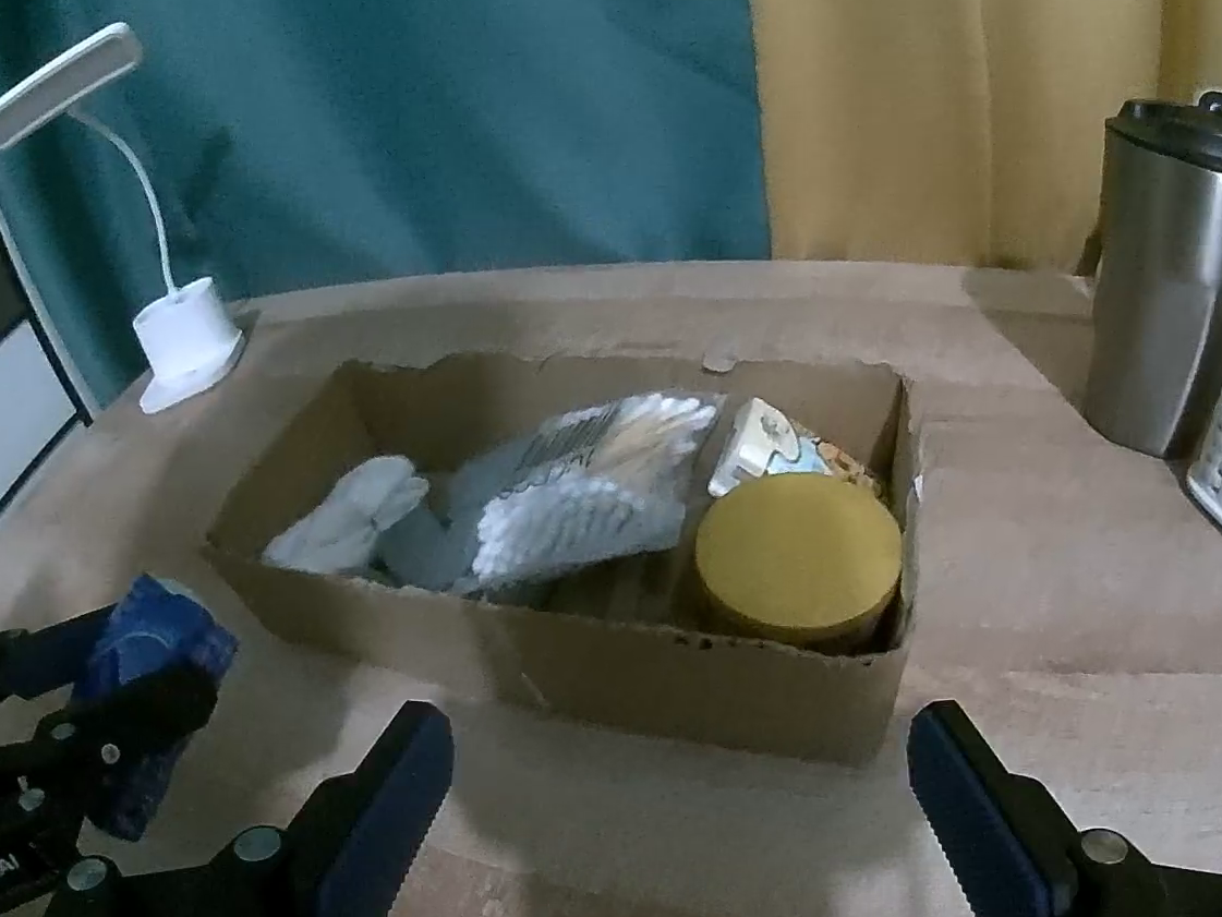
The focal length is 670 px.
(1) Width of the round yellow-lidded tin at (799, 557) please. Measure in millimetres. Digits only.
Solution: 56
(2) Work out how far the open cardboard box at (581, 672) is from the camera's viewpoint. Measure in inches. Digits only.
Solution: 7.3
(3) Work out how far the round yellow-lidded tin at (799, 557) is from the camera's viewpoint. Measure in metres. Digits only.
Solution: 0.174
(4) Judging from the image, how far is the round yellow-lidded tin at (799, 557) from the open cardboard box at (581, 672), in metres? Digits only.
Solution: 0.069
